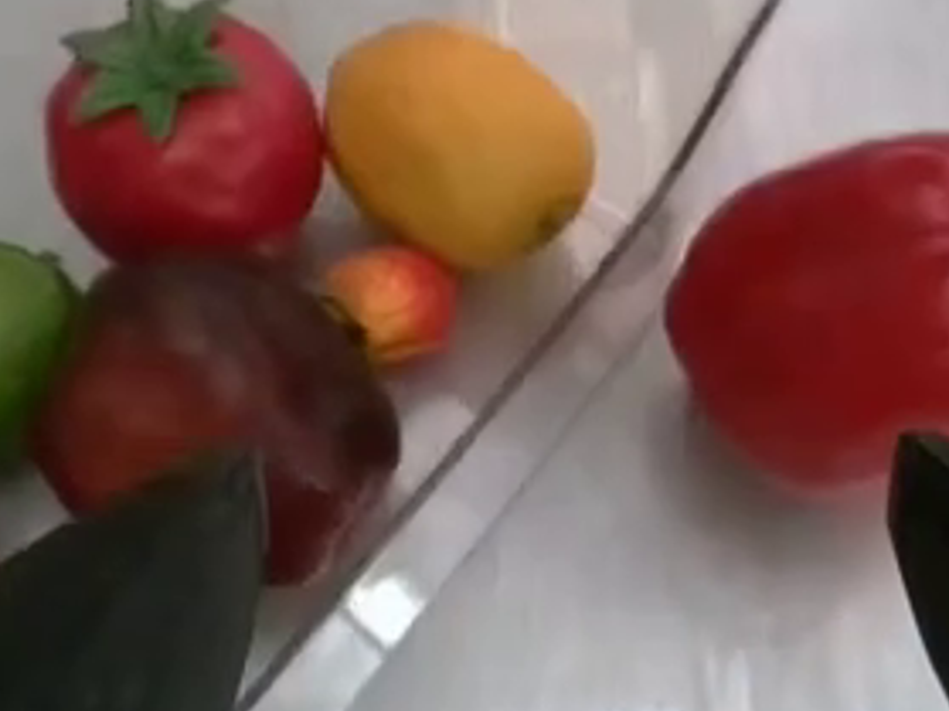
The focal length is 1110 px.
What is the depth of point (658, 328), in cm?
29.3
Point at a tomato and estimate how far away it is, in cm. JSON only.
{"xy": [185, 130], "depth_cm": 24.6}
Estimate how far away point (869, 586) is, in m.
0.253
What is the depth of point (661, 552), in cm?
26.0
